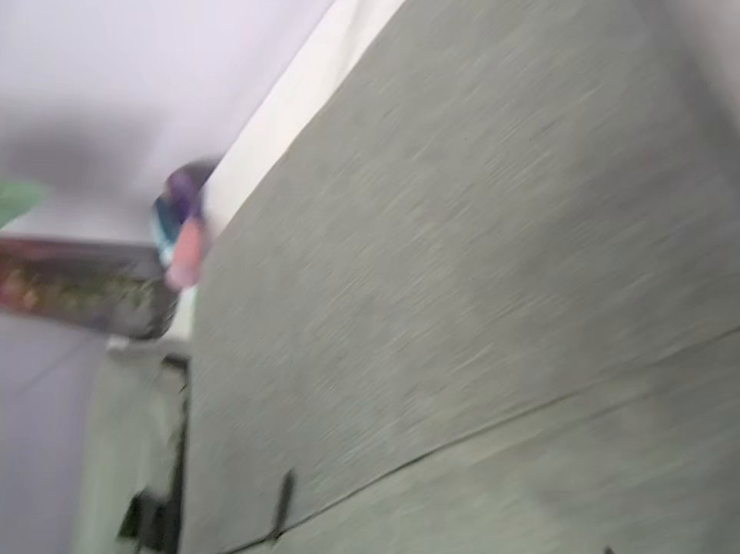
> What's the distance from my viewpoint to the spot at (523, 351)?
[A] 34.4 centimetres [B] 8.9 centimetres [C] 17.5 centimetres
[C] 17.5 centimetres
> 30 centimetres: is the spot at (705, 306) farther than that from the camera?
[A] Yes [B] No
[B] No
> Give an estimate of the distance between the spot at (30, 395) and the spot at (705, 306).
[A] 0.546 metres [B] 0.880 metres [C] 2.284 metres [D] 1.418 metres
[B] 0.880 metres
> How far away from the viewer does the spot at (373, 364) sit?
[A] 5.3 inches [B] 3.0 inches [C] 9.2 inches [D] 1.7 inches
[C] 9.2 inches
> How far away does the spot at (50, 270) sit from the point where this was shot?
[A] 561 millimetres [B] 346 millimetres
[A] 561 millimetres
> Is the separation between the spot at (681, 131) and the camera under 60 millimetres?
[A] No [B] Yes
[A] No
